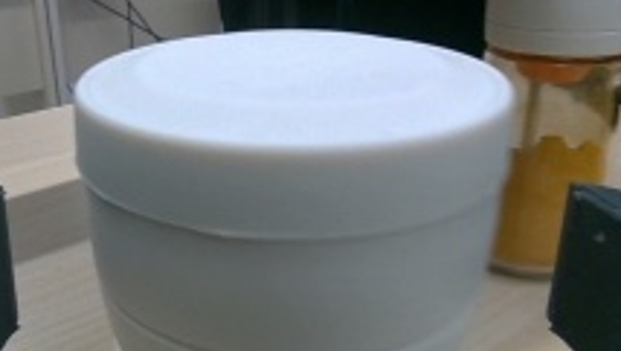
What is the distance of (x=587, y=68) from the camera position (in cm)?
28.0

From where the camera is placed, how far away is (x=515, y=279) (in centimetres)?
33.6

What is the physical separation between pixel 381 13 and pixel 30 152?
99.6 cm

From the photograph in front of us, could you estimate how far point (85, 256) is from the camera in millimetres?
339

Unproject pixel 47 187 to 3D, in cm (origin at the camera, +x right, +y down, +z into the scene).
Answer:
(-18.1, 0.8, 41.7)

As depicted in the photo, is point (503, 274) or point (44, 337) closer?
point (44, 337)

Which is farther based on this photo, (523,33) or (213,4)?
(213,4)

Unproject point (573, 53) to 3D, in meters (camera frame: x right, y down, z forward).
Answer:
(0.106, -0.050, 0.272)

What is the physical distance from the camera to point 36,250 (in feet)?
1.11

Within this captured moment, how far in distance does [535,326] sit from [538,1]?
144 mm

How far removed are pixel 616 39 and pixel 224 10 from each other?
1.64 metres

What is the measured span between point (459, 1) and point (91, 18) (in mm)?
889

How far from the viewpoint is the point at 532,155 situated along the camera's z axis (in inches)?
11.75

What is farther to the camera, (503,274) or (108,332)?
(503,274)

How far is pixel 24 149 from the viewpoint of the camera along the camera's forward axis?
478 millimetres

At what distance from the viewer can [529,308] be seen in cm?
31.4

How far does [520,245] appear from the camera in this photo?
0.32m

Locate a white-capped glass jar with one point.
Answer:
(291,253)
